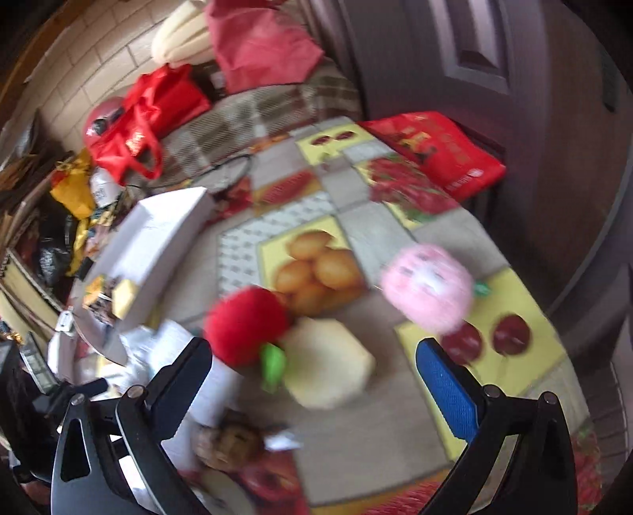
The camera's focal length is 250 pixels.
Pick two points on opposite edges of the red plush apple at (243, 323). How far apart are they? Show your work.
Real size ≈ 4.7 cm
Opposite edges: (219, 299), (265, 344)
Apparent size = √((265 - 219)² + (344 - 299)²) = 64 px
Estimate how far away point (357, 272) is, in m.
0.228
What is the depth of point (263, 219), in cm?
32.1
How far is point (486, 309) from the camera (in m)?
0.164
